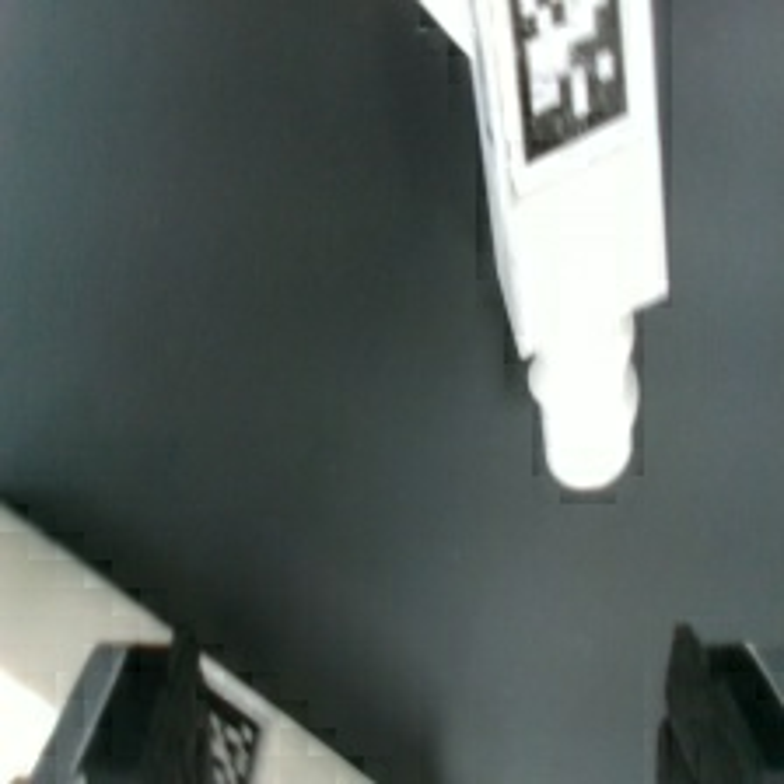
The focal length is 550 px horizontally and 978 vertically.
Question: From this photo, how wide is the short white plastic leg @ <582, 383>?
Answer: 2.1 cm

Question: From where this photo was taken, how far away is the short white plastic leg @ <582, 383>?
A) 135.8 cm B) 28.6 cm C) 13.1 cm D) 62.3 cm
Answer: C

